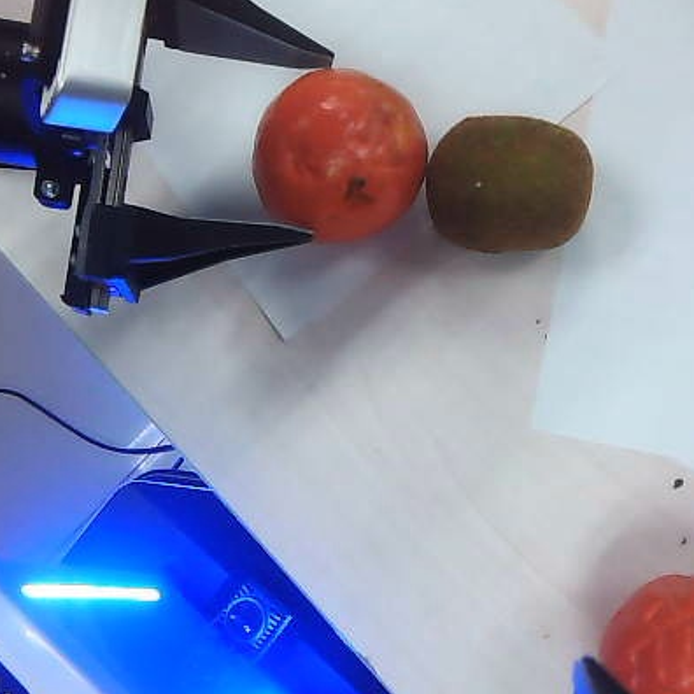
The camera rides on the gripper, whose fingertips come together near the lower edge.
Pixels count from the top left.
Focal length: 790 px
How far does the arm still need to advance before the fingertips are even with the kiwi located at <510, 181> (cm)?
26.3 centimeters
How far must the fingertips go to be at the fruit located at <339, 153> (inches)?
10.3 inches
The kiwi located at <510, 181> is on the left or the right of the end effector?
right
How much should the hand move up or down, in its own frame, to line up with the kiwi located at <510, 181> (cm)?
3.0 centimeters down
